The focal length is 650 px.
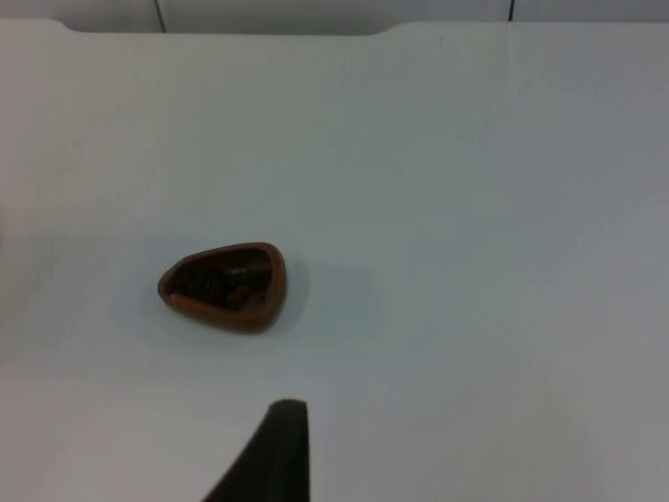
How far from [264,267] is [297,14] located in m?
0.381

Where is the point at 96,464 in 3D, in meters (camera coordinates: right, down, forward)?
(-0.152, 0.136, 0.413)

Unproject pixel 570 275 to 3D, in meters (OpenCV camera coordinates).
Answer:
(0.179, 0.019, 0.494)

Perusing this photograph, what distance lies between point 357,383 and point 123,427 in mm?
158

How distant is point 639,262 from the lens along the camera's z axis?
500 millimetres

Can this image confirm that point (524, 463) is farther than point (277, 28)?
No

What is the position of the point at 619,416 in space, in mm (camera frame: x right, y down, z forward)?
(183, 106, 417)

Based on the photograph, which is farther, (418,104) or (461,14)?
(461,14)

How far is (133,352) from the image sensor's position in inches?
18.44

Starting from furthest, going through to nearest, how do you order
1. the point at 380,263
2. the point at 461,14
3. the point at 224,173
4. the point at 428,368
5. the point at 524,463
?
1. the point at 461,14
2. the point at 224,173
3. the point at 380,263
4. the point at 428,368
5. the point at 524,463

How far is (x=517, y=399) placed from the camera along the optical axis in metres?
0.428

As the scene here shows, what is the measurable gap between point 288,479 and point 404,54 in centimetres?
66.7

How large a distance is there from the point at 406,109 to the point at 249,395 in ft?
1.111

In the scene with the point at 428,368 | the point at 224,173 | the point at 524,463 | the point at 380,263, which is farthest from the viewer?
the point at 224,173

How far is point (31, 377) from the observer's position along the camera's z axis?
45.9 centimetres

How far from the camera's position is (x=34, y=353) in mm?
472

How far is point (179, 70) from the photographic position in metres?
0.707

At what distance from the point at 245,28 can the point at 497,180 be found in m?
0.377

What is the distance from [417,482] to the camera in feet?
1.295

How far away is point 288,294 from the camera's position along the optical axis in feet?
1.627

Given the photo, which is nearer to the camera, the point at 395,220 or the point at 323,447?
the point at 323,447

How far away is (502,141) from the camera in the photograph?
0.602 m

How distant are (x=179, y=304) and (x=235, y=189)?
0.144 meters
